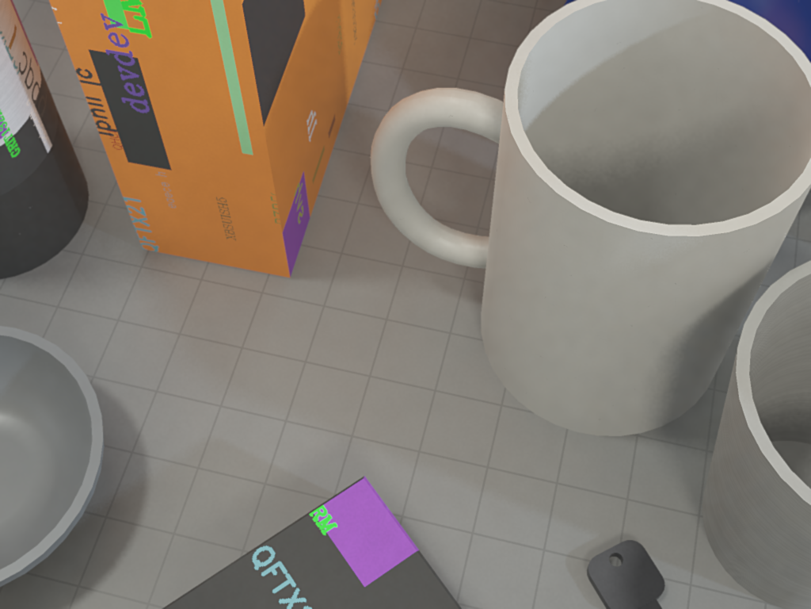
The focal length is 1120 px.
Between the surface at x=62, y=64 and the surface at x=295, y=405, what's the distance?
16.9 centimeters.
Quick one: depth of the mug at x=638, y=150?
33.7 centimeters.
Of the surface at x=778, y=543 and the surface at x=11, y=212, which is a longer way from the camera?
The surface at x=11, y=212.
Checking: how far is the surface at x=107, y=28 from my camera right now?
28.2 centimeters.
